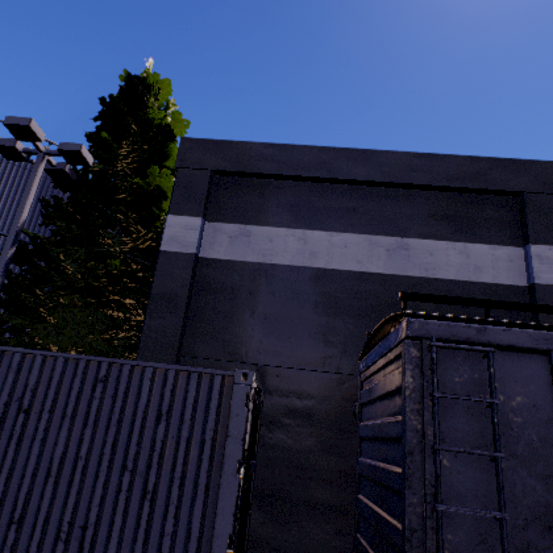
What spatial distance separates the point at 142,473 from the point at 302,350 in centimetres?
559

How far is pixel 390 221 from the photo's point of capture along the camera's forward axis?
1097 cm

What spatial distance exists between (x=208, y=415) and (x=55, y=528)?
6.51 ft

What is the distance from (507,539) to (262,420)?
5.93 metres

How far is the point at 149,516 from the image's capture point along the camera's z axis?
4.47 metres

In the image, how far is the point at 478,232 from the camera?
35.6ft

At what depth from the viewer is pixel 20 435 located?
4.78 meters

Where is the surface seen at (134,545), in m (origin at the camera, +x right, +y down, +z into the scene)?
(-1.48, 2.81, 4.37)

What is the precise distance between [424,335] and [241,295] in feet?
20.1

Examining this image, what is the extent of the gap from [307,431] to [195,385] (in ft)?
16.4

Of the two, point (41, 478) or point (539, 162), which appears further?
point (539, 162)

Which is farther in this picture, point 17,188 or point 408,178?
point 17,188

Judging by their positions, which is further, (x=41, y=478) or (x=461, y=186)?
(x=461, y=186)

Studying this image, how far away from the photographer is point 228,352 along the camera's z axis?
981 cm

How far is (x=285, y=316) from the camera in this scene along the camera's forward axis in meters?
10.1

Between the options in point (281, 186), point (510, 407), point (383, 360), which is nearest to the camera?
point (510, 407)

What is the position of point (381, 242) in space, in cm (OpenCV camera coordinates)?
(263, -86, 1076)

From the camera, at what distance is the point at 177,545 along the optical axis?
4399 millimetres

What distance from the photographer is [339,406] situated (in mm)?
9375

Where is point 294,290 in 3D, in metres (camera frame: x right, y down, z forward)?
(0.43, 0.33, 10.33)

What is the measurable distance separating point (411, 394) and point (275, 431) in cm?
534

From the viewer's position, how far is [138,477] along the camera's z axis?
182 inches

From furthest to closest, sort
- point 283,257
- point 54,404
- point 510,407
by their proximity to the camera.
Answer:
1. point 283,257
2. point 54,404
3. point 510,407
